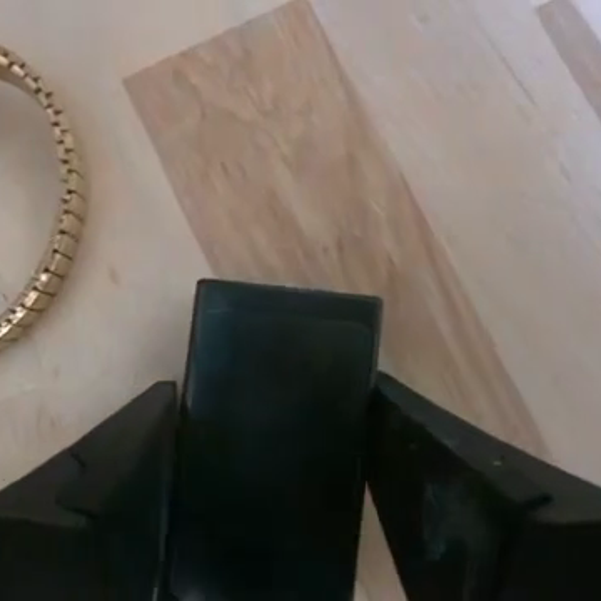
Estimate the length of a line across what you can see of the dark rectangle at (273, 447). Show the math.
Real size ≈ 3.2 cm
Edge pixels: (181, 438), (360, 457)
Apparent size = √((360 - 181)² + (457 - 438)²) = 180 px
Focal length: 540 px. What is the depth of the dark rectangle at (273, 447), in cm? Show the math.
Distance = focal length · real size / apparent size = 540 · 3.2 / 180 = 9.6 cm
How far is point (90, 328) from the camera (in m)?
0.114
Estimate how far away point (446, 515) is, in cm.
7.2
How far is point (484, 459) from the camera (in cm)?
7.0
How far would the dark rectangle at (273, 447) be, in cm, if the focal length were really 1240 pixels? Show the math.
Distance = focal length · real size / apparent size = 1240 · 3.2 / 180 = 22.0 cm
